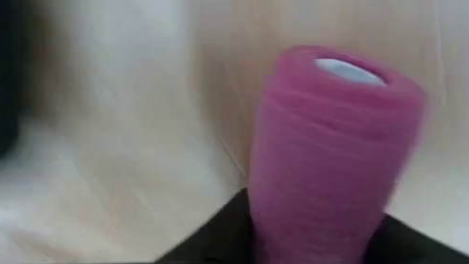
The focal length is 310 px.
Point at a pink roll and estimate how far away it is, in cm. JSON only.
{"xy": [339, 123], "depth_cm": 6.8}
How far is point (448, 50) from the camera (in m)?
0.09
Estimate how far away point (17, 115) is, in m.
0.10
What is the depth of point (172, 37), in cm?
8.9
